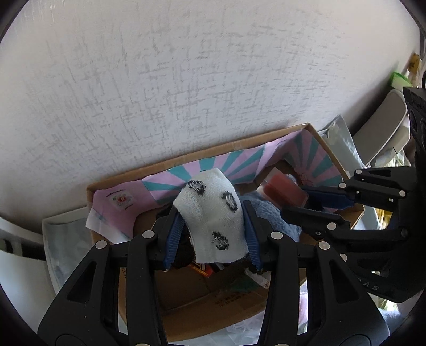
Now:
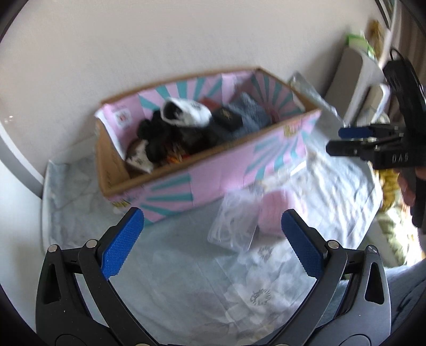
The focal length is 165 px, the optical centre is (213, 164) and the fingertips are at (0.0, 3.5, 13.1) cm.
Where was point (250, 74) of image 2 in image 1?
[297, 134]
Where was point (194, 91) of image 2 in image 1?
[222, 165]
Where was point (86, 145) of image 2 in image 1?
[80, 212]
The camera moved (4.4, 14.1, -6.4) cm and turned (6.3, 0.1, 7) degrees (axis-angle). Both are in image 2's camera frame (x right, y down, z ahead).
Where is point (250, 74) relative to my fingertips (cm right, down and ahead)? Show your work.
Same point in image 1: (297, 134)
Lens distortion: too large to triangulate
Estimated depth ≈ 28.3 cm
Right of the camera ≈ 7.2 cm
Down from the camera ≈ -17.6 cm
From the fingertips = (right, down, depth) - fingertips = (7.2, -17.6, 28.3) - (0.0, 3.5, 13.1) = (7.2, -21.1, 15.2) cm
Is that point where the fingertips would close? no
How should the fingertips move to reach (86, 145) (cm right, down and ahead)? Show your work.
Same point in image 1: (80, 212)
Lens distortion: too large to triangulate
Estimated depth ≈ 22.0 cm
Right of the camera ≈ -21.9 cm
Down from the camera ≈ -3.2 cm
From the fingertips = (right, down, depth) - fingertips = (-21.9, -3.2, 22.0) - (0.0, 3.5, 13.1) = (-21.9, -6.7, 8.9) cm
Is that point where the fingertips would close? no
